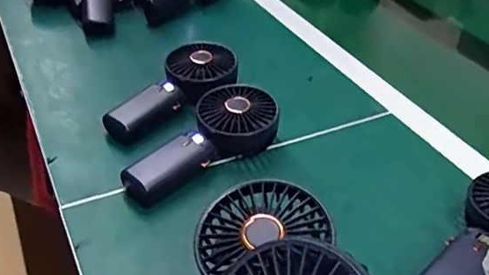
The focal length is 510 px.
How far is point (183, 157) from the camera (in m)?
0.515
